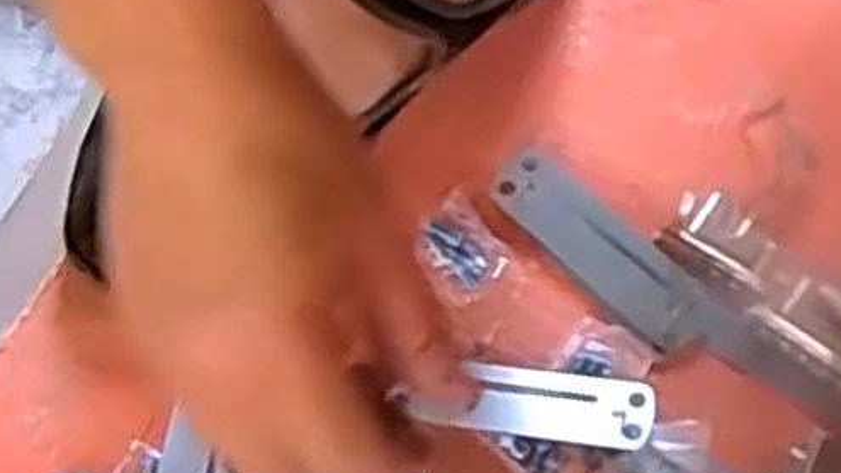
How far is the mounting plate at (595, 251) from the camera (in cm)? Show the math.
Opposite edges: (500, 168), (697, 338)
True span ~ 9.9 cm
Span in the image = sqrt((697 - 500)**2 + (338 - 168)**2) = 260 px
Focal length ~ 1330 px
Distance = focal length * true span / span in the image = 1330 * 9.9 / 260 = 50.6 cm
